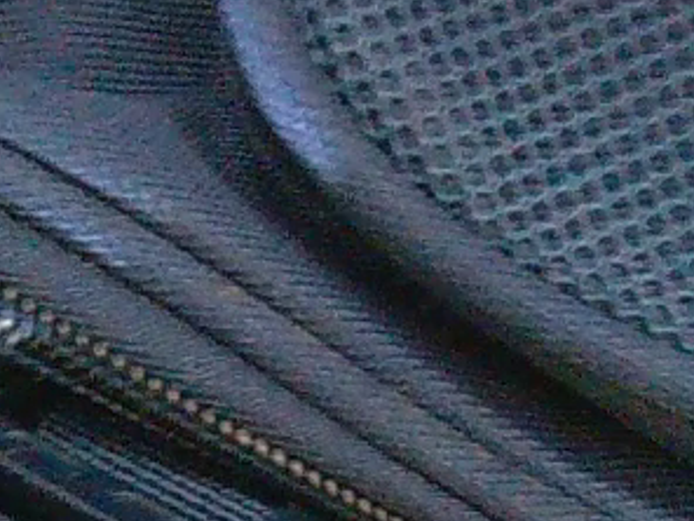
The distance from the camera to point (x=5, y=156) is 77 mm.
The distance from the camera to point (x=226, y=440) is 74 mm.
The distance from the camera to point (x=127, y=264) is 75 mm.
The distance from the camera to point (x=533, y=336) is 76 mm.
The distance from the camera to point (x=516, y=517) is 74 mm.
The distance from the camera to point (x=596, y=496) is 78 mm.
